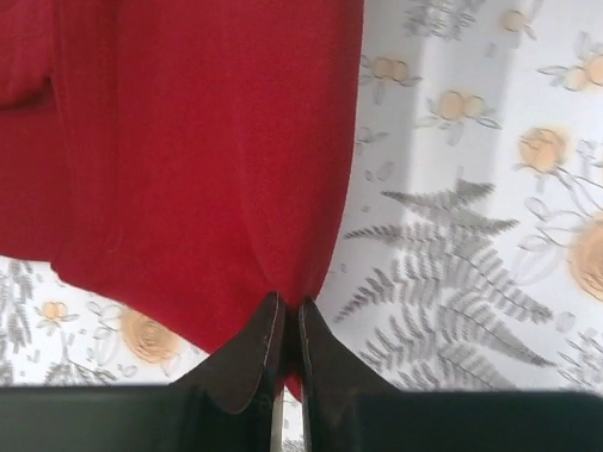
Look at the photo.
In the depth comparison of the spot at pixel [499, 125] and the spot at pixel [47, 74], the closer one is the spot at pixel [499, 125].
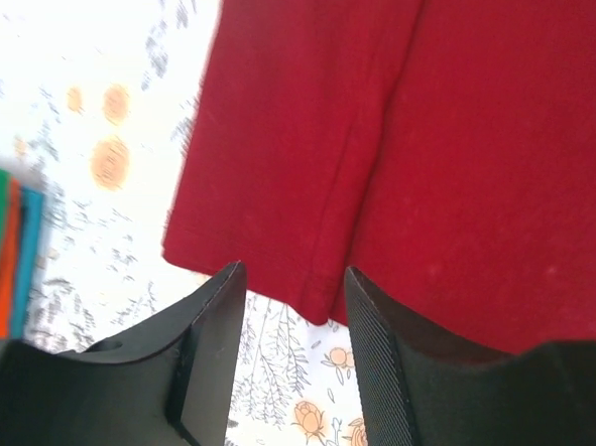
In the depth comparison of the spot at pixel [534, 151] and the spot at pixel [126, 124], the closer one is the spot at pixel [534, 151].
